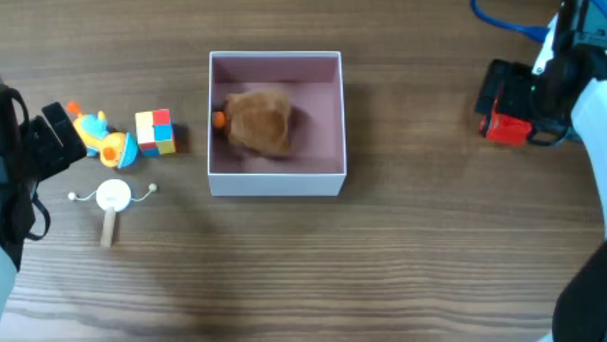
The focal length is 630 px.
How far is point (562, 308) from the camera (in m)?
0.507
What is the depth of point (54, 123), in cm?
70.4
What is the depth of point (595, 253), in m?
0.470
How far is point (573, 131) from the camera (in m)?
0.755
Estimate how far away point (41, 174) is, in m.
0.695
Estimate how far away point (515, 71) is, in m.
0.762
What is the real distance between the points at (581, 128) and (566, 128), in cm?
19.6
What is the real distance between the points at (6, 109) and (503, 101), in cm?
56.4
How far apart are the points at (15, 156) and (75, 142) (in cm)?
9.1
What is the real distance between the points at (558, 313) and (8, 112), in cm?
50.6
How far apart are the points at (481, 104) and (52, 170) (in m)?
0.526
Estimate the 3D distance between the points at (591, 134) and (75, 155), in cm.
52.7
